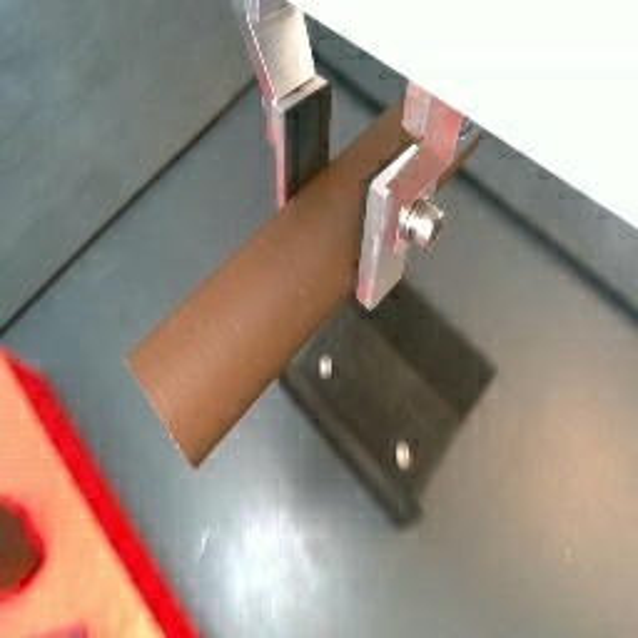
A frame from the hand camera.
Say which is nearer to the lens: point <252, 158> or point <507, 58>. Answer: point <507, 58>
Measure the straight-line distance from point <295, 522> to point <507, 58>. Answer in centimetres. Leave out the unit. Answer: 26.2
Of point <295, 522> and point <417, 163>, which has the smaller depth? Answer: point <417, 163>
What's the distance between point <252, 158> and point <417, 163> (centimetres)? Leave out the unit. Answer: 30.6
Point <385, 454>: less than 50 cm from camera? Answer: yes
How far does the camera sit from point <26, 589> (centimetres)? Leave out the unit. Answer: 23.2
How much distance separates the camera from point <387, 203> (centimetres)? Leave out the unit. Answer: 11.1
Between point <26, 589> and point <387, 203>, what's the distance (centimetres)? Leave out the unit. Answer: 27.0
